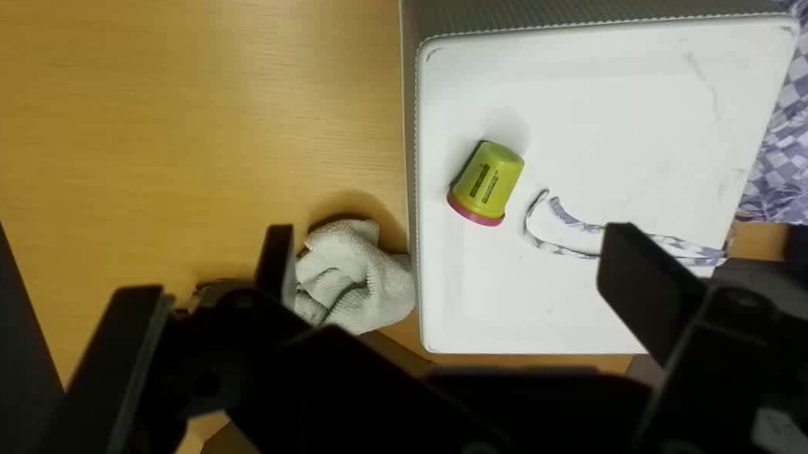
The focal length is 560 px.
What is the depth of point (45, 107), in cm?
66.3
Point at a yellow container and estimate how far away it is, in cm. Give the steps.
Pixel: (487, 181)
Opposite edges: (470, 218), (499, 144)
Size in pixels = sqrt((499 - 470)**2 + (218 - 144)**2) = 79 px
True size ~ 6.6 cm
Distance from the camera = focal length * true size / size in pixels = 560 * 6.6 / 79 = 46.8 cm
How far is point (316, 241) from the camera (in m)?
0.696
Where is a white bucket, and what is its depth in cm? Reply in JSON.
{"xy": [596, 101], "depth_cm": 43.8}
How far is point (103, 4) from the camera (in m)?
0.588
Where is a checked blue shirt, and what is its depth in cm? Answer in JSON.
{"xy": [806, 116], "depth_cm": 47.8}
